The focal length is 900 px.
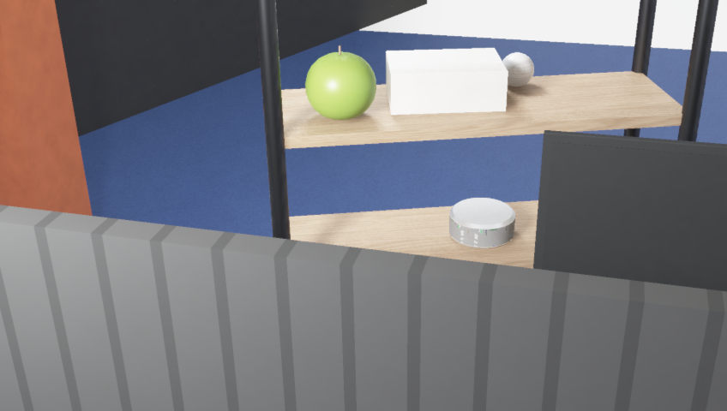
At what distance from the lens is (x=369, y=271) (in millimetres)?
485

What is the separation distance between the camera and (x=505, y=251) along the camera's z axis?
1141 mm

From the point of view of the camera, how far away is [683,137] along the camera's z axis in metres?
1.06

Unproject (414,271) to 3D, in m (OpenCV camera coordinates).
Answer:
(0.027, 0.035, 0.479)

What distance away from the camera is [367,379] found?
0.52 m

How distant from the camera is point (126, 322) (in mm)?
548

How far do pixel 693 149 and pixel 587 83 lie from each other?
1.152 ft

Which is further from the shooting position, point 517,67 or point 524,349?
point 517,67

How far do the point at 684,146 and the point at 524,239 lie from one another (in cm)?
37.1

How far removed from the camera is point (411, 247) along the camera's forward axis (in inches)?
45.40

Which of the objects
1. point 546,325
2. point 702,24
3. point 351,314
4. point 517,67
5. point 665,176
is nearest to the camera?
point 546,325

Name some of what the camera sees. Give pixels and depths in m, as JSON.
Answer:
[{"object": "can", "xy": [482, 223], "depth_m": 1.136}, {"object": "ball", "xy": [519, 68], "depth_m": 1.119}, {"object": "box", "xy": [446, 81], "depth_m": 1.049}]

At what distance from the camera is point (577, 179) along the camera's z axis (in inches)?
33.85

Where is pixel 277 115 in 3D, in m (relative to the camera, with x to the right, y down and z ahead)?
(-0.095, -0.100, 0.989)

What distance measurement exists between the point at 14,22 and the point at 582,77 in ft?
6.50

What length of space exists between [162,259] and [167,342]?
59 millimetres

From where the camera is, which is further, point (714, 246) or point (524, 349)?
point (714, 246)

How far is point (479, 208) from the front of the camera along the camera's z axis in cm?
117.2
